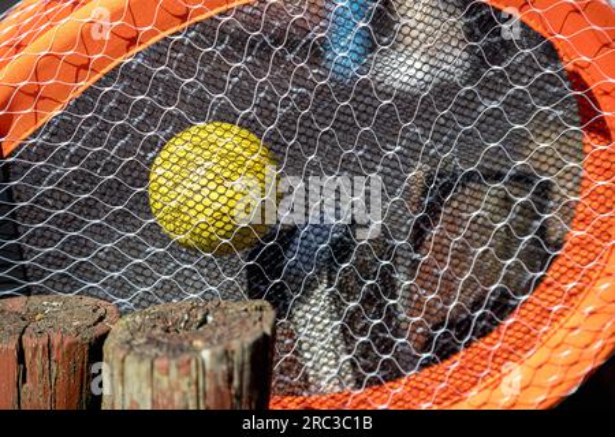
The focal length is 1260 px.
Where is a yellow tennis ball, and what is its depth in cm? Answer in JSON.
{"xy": [212, 187], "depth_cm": 64.7}
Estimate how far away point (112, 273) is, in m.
0.683
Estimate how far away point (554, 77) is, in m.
0.674
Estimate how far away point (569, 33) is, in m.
0.634
